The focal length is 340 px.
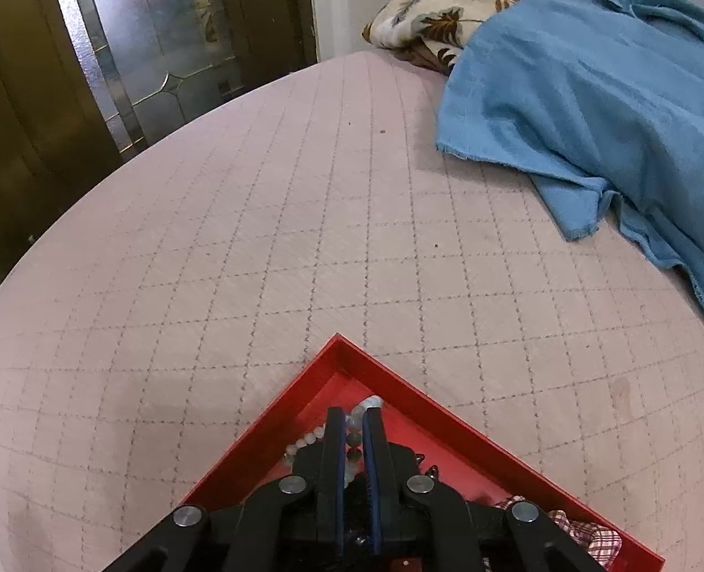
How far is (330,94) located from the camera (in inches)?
15.62

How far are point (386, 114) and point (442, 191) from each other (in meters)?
0.147

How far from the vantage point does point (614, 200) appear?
0.261 meters

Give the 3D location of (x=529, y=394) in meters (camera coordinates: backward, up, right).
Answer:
(-0.173, -0.061, 0.106)

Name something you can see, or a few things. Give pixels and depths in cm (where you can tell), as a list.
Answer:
- bead strand [354, 448]
- floral cloth [443, 20]
- tray [405, 389]: 14.5 cm
- blue shirt [630, 130]
- bed [299, 224]: 25.5 cm

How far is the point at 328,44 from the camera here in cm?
79.6

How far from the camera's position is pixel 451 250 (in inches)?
9.34

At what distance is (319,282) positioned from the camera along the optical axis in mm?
221

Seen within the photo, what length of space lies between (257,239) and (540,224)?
0.232 metres

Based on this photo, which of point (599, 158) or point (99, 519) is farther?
point (599, 158)

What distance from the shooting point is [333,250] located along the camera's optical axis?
238 mm

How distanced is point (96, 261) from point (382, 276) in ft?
0.844

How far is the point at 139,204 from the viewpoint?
0.293m

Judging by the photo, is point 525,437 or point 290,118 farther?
point 290,118

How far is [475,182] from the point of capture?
0.284 meters

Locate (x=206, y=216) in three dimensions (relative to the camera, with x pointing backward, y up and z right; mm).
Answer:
(-269, 63, -124)

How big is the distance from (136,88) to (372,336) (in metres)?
0.762

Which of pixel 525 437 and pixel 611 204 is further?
pixel 611 204
